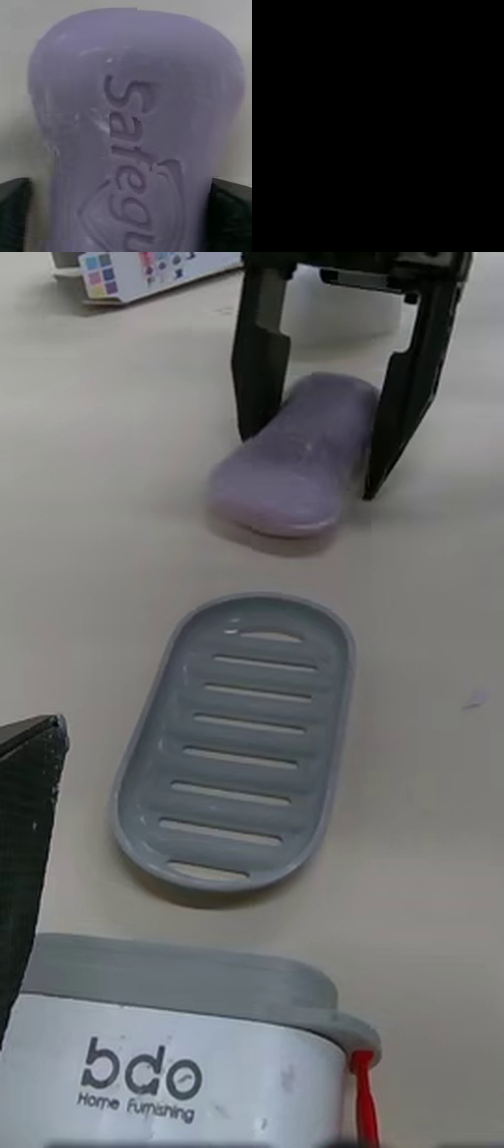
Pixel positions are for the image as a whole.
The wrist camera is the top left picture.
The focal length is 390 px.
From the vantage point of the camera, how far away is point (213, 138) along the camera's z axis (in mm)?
88

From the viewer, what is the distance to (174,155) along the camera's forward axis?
0.08m

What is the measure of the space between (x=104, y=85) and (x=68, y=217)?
2.8cm

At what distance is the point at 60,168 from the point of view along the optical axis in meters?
0.08

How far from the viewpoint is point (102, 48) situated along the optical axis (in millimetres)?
79

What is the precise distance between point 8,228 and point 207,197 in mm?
43

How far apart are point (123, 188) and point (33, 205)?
30 millimetres

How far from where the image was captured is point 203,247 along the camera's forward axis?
83mm

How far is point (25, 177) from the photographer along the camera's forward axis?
0.09m

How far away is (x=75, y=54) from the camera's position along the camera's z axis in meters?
0.08

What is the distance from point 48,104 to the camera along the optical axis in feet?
0.27

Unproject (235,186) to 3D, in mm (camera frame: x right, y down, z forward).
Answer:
(24, 14, 89)

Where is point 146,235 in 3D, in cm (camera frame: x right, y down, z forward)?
(0.4, 2.2, 7.7)
